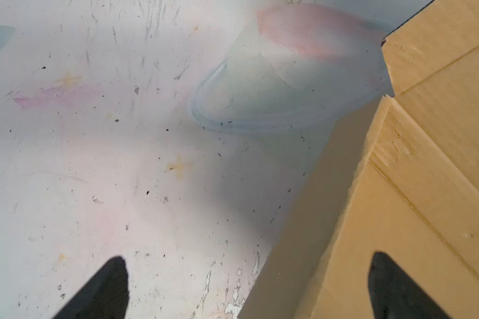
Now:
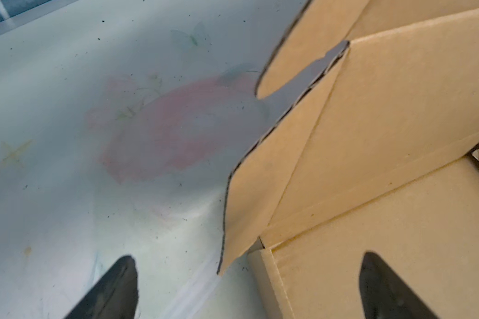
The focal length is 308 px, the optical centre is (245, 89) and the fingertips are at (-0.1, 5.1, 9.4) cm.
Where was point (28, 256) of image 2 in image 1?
[194, 31]
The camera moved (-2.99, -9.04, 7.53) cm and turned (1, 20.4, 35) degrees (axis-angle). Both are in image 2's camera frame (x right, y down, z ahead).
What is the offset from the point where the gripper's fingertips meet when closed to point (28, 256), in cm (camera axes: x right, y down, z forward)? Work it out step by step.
In image 1: (194, 31)
Lens distortion: small, but non-square pixels can throw off triangulation
Estimated depth ≈ 22.8 cm
Right of the camera ≈ -16.1 cm
Down from the camera ≈ 11.5 cm
Offset = (right, down, depth) - fingertips = (-16.1, 11.5, 22.8) - (-0.1, 5.1, 9.4) = (-16.0, 6.4, 13.4) cm
Is that point where the fingertips would close? no
